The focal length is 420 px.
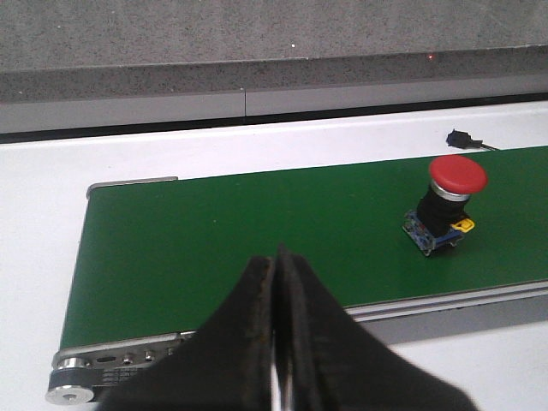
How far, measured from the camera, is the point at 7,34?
514mm

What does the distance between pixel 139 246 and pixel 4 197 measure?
22.2 centimetres

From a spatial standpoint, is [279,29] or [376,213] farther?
[279,29]

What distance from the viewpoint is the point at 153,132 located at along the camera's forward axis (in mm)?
557

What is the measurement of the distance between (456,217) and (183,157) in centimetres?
32.1

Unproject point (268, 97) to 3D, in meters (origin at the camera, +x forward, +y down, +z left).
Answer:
(0.546, -0.116, 0.008)

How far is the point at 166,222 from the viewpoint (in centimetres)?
35.1

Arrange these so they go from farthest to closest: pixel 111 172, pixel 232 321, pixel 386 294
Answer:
1. pixel 111 172
2. pixel 386 294
3. pixel 232 321

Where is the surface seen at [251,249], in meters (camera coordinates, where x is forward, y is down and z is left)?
(0.334, 0.050, 0.019)

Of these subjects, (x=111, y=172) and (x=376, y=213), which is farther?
(x=111, y=172)

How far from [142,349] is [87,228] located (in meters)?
0.12

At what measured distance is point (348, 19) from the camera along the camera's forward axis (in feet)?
1.92

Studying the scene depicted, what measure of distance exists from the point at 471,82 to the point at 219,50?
1.143 ft

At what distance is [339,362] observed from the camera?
0.217ft

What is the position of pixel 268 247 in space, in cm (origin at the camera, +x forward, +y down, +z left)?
(33.6, 4.8, 0.5)

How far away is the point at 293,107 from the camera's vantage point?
1.859ft

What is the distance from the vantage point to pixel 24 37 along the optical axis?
0.51m

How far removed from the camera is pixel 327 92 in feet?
1.83

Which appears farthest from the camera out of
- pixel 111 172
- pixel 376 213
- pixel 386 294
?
pixel 111 172

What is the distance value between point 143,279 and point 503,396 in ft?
0.94

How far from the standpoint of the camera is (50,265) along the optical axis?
394 mm

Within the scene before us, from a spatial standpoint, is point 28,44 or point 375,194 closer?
point 375,194

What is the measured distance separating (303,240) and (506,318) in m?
0.19
